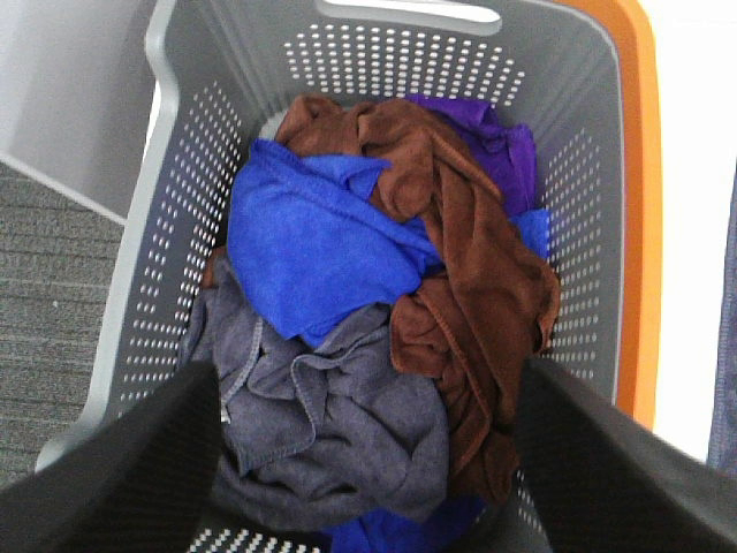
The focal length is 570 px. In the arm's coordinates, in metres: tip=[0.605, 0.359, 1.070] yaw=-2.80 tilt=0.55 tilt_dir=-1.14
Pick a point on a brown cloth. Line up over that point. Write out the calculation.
Brown cloth: at (466, 331)
Where the gripper would land: (378, 369)
Gap right in the image: about 0.059 m
Gap up in the image: about 0.026 m
Image right, in the arm's axes = (cos(yaw), sin(yaw)) = (cos(-2.80), sin(-2.80)) = (-0.942, -0.335)
Image up, in the arm's axes = (-sin(yaw), cos(yaw)) = (0.335, -0.942)
Move = gap right * image right + gap up * image up = 0.059 * (-0.942, -0.335) + 0.026 * (0.335, -0.942) = (-0.047, -0.044) m
Target = tip + move = (0.605, 0.359) + (-0.047, -0.044) = (0.558, 0.315) m
Length of the move = sqrt((-0.047)^2 + (-0.044)^2) = 0.064 m
Lined up before the move (within 0.02 m)? 0.064 >= 0.02, so no
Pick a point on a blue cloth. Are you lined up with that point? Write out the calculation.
Blue cloth: at (316, 254)
Where the gripper would land: (378, 369)
Gap right in the image: about -0.044 m
Gap up in the image: about 0.078 m
Image right, in the arm's axes = (cos(yaw), sin(yaw)) = (cos(-2.80), sin(-2.80)) = (-0.942, -0.335)
Image up, in the arm's axes = (-sin(yaw), cos(yaw)) = (0.335, -0.942)
Move = gap right * image right + gap up * image up = -0.044 * (-0.942, -0.335) + 0.078 * (0.335, -0.942) = (0.068, -0.059) m
Target = tip + move = (0.605, 0.359) + (0.068, -0.059) = (0.673, 0.300) m
Length of the move = sqrt(0.068^2 + (-0.059)^2) = 0.090 m
Lined up (within 0.02 m)? 0.090 >= 0.02, so no
